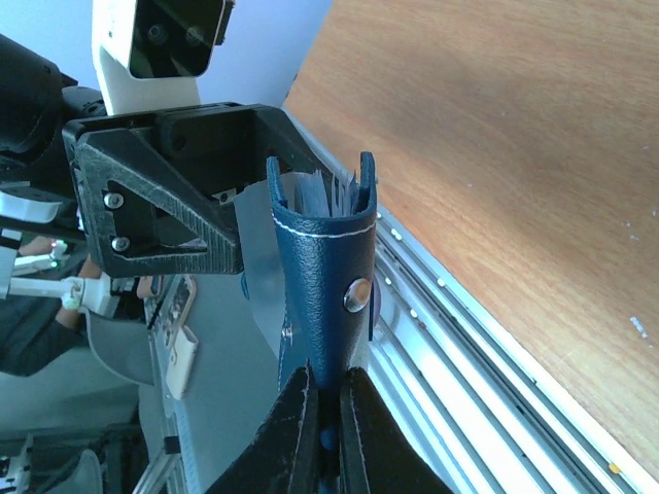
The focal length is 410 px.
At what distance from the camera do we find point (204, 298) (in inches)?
27.95

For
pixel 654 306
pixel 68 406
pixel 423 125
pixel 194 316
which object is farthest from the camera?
pixel 68 406

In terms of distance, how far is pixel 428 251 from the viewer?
1.155 feet

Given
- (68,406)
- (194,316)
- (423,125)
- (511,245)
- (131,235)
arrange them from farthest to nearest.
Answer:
1. (68,406)
2. (194,316)
3. (423,125)
4. (511,245)
5. (131,235)

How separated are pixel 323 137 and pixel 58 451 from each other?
3290mm

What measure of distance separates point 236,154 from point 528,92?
0.744 feet

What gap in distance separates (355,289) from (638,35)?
296mm

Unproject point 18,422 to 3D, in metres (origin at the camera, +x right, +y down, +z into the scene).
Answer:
(-2.001, 1.157, 2.599)

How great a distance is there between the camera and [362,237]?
0.07 meters

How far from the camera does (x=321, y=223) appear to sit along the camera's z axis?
0.07 meters

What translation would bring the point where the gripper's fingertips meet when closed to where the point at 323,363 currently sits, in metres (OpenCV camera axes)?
(-0.001, -0.010, -0.014)

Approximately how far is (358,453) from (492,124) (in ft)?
1.05

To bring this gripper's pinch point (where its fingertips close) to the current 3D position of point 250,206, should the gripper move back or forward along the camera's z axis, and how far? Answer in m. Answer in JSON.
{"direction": "forward", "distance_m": 0.037}

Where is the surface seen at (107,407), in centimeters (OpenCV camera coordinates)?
(-155.6, 115.8, 284.9)

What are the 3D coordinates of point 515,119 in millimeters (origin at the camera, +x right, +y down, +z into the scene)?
(145, -96, 309)

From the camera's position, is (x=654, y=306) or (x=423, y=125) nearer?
(x=654, y=306)

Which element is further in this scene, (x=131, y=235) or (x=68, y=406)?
(x=68, y=406)

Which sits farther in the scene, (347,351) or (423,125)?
(423,125)

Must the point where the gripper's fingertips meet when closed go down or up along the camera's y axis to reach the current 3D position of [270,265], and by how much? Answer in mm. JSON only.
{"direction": "up", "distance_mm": 27}

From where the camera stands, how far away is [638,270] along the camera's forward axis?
0.754 ft

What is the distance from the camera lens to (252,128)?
8.87 inches

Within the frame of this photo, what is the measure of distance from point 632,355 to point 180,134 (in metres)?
0.27

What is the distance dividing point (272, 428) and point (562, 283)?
0.835ft

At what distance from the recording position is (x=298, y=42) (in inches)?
25.61

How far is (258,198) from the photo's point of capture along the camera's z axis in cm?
13.1

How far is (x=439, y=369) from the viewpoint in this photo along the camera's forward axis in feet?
1.05

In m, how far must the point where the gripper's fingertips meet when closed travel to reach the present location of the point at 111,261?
0.13
